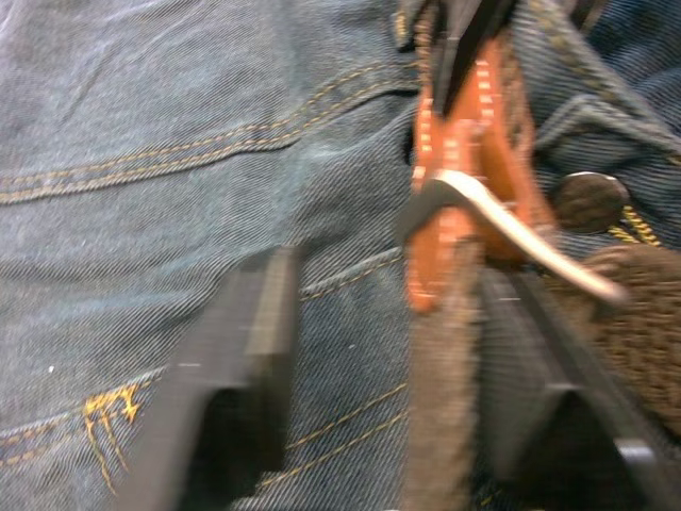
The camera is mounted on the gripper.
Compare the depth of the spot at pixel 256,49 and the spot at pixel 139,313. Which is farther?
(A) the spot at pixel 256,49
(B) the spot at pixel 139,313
A
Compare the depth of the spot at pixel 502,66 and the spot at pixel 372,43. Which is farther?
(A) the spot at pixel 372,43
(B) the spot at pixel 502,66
A
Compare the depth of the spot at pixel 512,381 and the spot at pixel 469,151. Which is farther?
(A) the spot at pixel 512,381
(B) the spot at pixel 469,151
B
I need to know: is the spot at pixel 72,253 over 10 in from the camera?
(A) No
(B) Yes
A
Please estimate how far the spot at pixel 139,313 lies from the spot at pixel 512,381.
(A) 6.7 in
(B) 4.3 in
B
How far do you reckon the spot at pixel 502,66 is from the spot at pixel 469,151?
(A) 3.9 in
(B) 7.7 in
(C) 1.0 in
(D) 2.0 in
C
